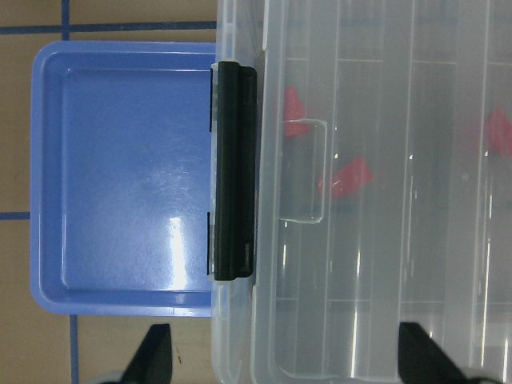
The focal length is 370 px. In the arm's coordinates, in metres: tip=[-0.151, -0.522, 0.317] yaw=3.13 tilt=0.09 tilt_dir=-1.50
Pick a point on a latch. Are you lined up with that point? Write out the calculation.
Latch: pixel (232, 167)
Where the gripper would land: (270, 234)
Offset right in the image ≈ -0.034 m
Offset up in the image ≈ 0.076 m
Image right, in the arm's axes = (cos(yaw), sin(yaw)) = (cos(3.13), sin(3.13)) = (-1.000, 0.012)
Image up, in the arm's axes = (-sin(yaw), cos(yaw)) = (-0.012, -1.000)
Move = offset right × image right + offset up × image up = -0.034 × (-1.000, 0.012) + 0.076 × (-0.012, -1.000) = (0.033, -0.076) m
Goal = tip + move = (-0.151, -0.522) + (0.033, -0.076) = (-0.118, -0.598) m
Length of the move = √(0.033² + (-0.076)²) = 0.083 m
Lined up (within 0.02 m)? 0.083 ≥ 0.02, so no
